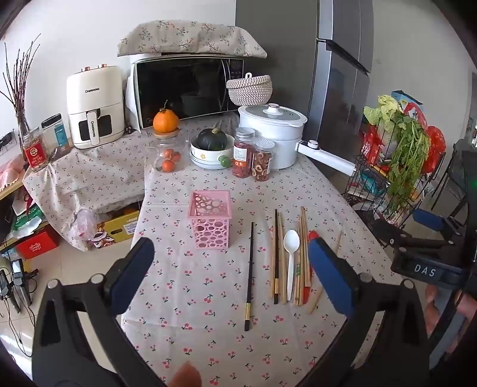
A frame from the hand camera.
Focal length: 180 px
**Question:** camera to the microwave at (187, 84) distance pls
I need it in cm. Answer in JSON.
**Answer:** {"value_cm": 58.0}

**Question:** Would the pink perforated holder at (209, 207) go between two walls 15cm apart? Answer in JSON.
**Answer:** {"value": true}

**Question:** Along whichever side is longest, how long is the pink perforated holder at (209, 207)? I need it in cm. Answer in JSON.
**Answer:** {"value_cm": 11.6}

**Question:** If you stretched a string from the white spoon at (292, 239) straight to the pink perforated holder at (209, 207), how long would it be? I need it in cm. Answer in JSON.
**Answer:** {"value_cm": 19.0}

